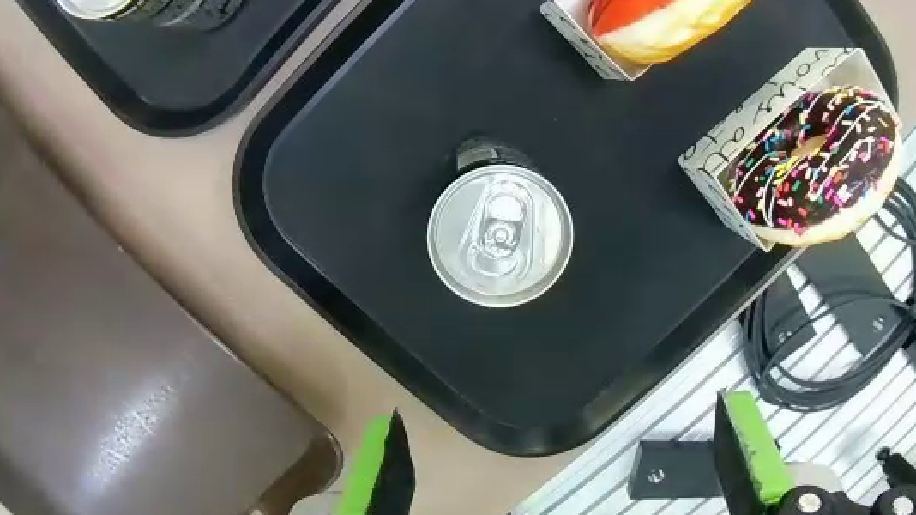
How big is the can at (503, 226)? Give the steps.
Physical size ≈ 5.2 cm
Edges: (470, 301), (530, 169)
Apparent size = √((530 − 470)² + (301 − 169)²) = 145 px
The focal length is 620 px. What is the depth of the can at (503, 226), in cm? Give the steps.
Depth = focal length × physical size / apparent size = 620 × 5.2 / 145 = 22.2 cm
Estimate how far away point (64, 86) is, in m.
0.292
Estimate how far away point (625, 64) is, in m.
0.257
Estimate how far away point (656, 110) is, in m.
0.323
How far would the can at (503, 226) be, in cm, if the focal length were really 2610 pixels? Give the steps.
Depth = focal length × physical size / apparent size = 2610 × 5.2 / 145 = 93.6 cm
